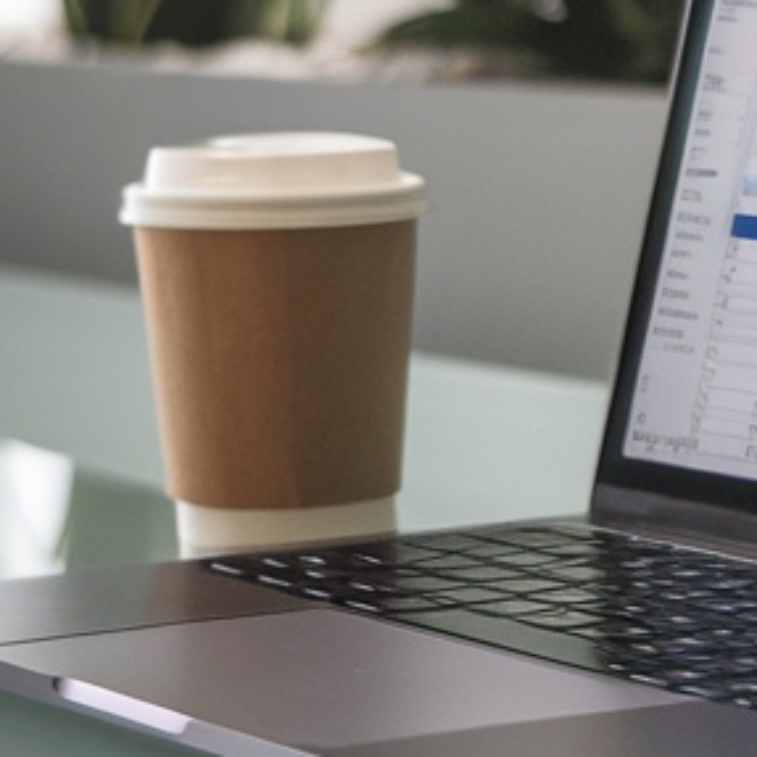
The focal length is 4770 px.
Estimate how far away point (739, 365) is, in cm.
120.2
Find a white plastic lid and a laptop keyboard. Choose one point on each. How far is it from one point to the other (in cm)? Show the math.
White plastic lid: at (270, 183), depth ≈ 122.2 cm
Laptop keyboard: at (747, 636), depth ≈ 106.6 cm
Difference in the image plane ≈ 15.9 cm
Depth difference = 122.2 − 106.6 = 15.6 cm
Straight-line distance = √(difference in the image plane² + depth difference²) = √(15.9² + 15.6²) = 22.3 cm
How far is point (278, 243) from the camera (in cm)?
121.9
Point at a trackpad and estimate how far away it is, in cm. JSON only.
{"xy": [320, 681], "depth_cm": 102.0}
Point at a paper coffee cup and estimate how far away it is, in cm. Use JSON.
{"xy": [278, 333], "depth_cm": 122.4}
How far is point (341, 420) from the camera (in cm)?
123.8
